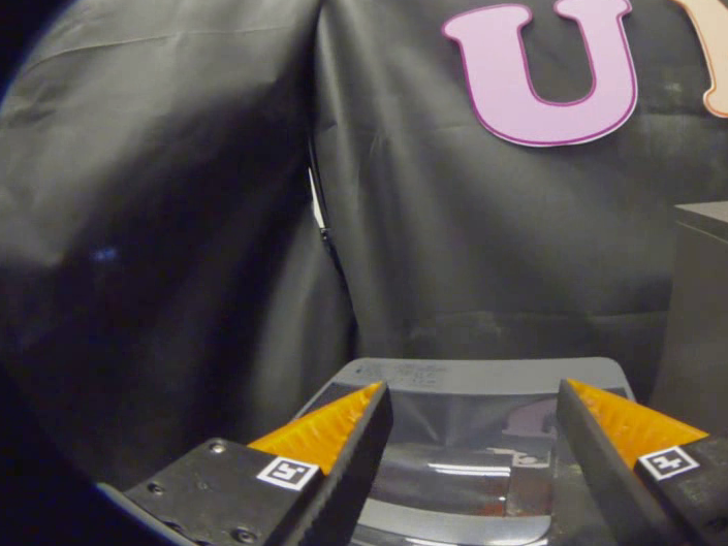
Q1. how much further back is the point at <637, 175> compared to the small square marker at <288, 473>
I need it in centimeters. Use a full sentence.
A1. The depth gap between the small square marker at <288, 473> and the farther point at <637, 175> is 15.9 centimetres.

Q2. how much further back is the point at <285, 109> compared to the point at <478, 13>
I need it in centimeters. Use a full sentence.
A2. The depth gap between the point at <478, 13> and the farther point at <285, 109> is 14.9 centimetres.

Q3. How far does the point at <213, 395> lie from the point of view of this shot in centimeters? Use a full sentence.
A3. The estimated depth of the point at <213, 395> from the camera is 35.3 centimetres.

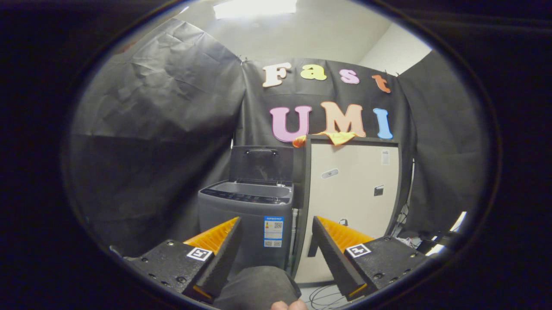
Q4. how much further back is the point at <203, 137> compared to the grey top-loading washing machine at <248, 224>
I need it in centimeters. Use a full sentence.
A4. The depth gap between the grey top-loading washing machine at <248, 224> and the farther point at <203, 137> is 23.7 centimetres.

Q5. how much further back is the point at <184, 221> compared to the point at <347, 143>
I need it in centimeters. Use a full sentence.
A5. The depth gap between the point at <347, 143> and the farther point at <184, 221> is 9.3 centimetres.

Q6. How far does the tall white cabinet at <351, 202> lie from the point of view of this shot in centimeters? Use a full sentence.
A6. The estimated depth of the tall white cabinet at <351, 202> from the camera is 41.1 centimetres.

